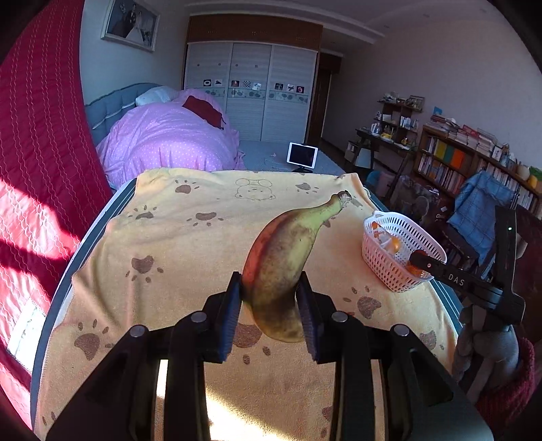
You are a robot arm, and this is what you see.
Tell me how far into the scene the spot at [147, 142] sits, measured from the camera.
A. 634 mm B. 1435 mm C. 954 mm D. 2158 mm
C
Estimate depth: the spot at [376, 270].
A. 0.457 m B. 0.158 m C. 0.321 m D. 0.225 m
C
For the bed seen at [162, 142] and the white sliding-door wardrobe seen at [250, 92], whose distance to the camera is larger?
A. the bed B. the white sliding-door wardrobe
B
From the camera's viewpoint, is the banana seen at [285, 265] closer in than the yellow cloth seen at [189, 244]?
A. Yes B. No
A
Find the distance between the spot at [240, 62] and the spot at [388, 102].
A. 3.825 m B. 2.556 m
B
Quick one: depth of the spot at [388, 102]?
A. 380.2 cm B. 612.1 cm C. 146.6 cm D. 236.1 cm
D
